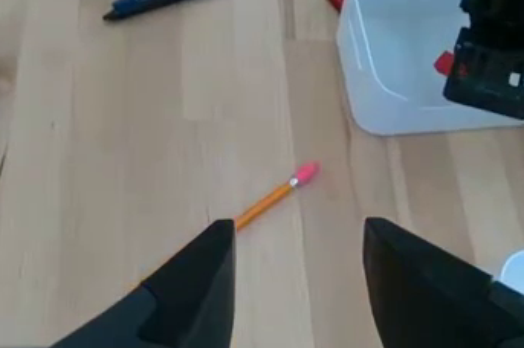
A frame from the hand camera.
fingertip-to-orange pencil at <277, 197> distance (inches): 11.7
